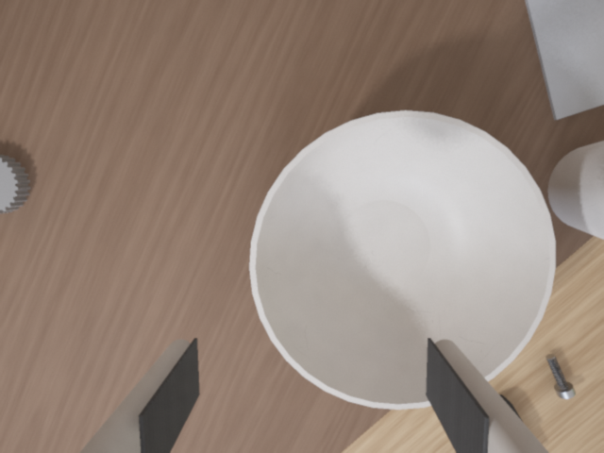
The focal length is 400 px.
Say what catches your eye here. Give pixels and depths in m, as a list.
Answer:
- bowl (400, 255): 0.261 m
- bolt (562, 384): 0.266 m

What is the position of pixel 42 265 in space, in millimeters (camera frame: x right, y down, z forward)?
(-175, 26, 270)

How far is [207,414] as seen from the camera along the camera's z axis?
0.924 feet

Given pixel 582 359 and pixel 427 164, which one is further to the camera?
pixel 582 359

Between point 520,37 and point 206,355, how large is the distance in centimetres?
28.8

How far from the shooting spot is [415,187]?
25.2 centimetres

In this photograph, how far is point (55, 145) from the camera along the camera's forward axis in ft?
0.85

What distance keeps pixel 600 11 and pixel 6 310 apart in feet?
1.40

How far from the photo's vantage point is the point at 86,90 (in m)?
0.26

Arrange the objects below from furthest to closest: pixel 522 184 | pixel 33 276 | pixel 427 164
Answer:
pixel 33 276 > pixel 427 164 > pixel 522 184

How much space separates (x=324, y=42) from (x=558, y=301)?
0.23 m

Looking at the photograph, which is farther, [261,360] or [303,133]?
[261,360]

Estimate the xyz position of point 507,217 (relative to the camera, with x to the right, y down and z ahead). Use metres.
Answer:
(0.116, -0.005, 0.226)

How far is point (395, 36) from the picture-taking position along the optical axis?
0.25 metres

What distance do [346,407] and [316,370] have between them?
0.08 m

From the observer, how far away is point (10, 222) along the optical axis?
266 millimetres

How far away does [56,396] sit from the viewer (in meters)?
0.28

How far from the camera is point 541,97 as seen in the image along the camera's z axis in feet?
0.82
